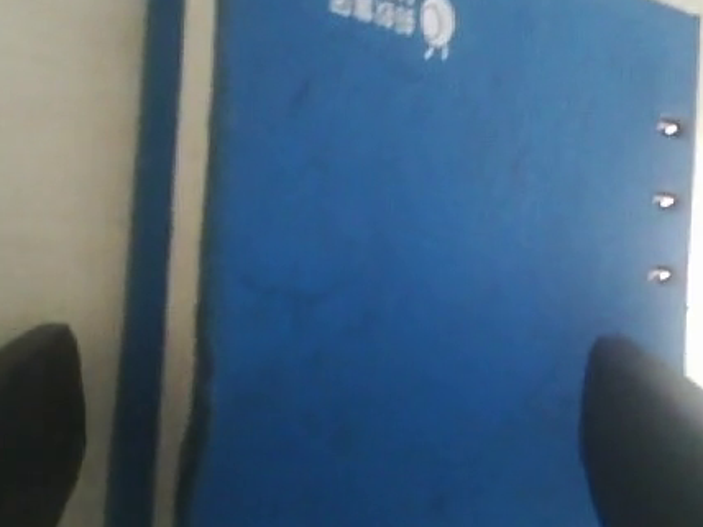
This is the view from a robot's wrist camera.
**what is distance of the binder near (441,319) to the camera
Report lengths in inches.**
Around 6.2 inches.

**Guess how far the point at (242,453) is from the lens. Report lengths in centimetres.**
Around 13.0 centimetres.

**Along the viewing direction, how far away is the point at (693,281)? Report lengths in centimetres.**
Around 26.6 centimetres.

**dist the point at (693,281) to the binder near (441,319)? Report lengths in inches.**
Around 5.7 inches.

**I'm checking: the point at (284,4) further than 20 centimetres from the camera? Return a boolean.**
False

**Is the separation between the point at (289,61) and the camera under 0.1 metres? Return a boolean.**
False

